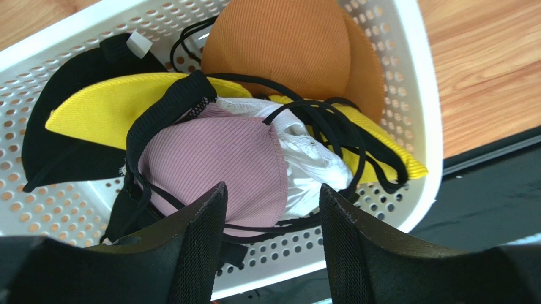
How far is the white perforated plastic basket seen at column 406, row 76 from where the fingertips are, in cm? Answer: roughly 12.1 centimeters
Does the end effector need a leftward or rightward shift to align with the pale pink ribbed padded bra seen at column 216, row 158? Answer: left
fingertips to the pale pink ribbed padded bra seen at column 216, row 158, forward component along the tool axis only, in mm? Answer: roughly 23 millimeters
